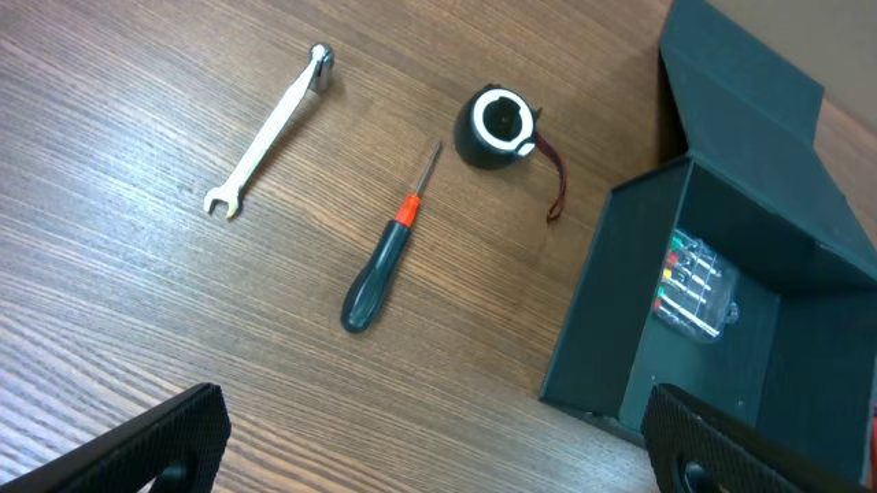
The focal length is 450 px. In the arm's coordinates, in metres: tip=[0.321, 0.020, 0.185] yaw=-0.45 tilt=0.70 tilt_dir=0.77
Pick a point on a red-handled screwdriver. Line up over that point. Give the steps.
Red-handled screwdriver: pixel (370, 289)
Where the gripper would land: (348, 357)
Gap right in the picture ≈ 0.011 m
Gap up in the picture ≈ 0.042 m
Picture right, in the arm's axes = (cos(yaw), sin(yaw)) = (cos(-0.45), sin(-0.45)) = (0.900, -0.435)
Picture up, in the arm's axes = (-sin(yaw), cos(yaw)) = (0.435, 0.900)
Move = gap right × picture right + gap up × picture up = 0.011 × (0.900, -0.435) + 0.042 × (0.435, 0.900) = (0.028, 0.033) m
New position = tip + move = (0.321, 0.020) + (0.028, 0.033) = (0.349, 0.053) m
Distance to move = √(0.028² + 0.033²) = 0.043 m
Lined up before the move (within 0.02 m)? 0.043 ≥ 0.02, so no
